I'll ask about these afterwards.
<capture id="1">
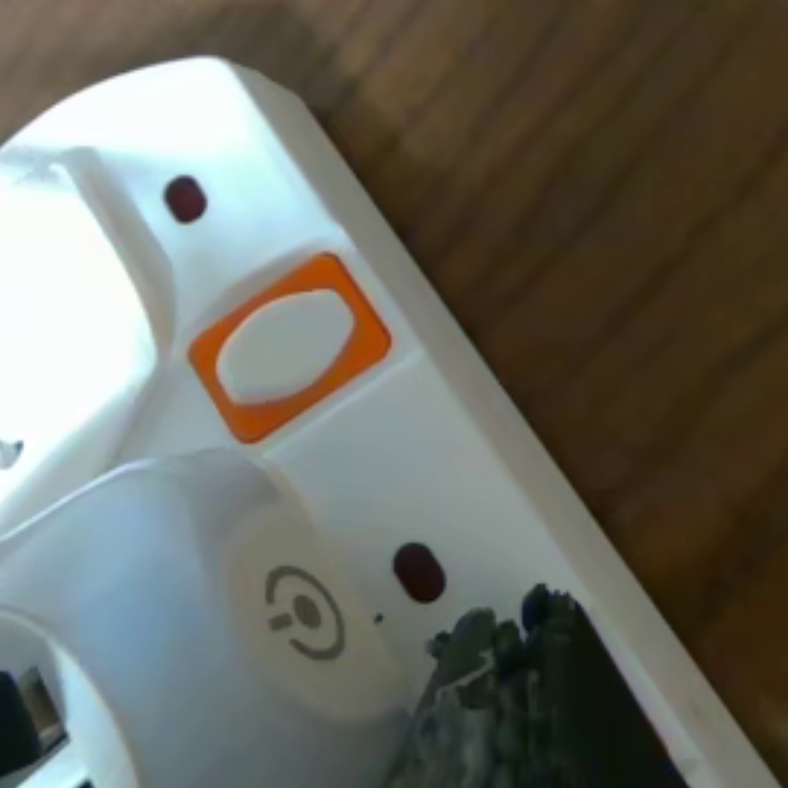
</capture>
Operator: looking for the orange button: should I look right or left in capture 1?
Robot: Left
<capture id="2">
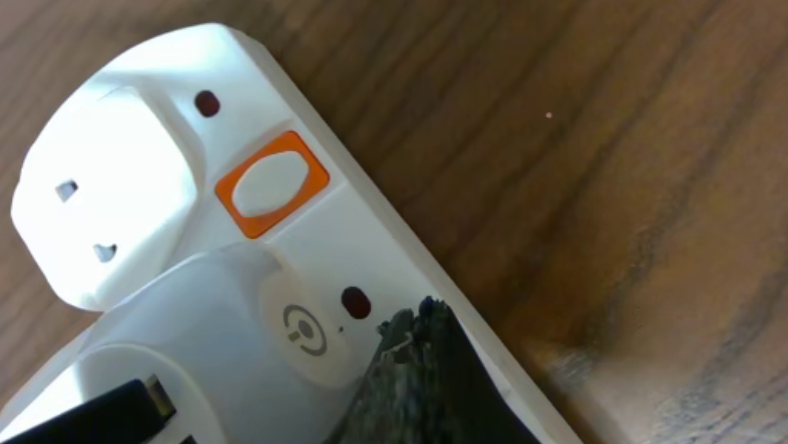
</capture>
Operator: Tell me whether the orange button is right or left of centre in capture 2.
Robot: Left
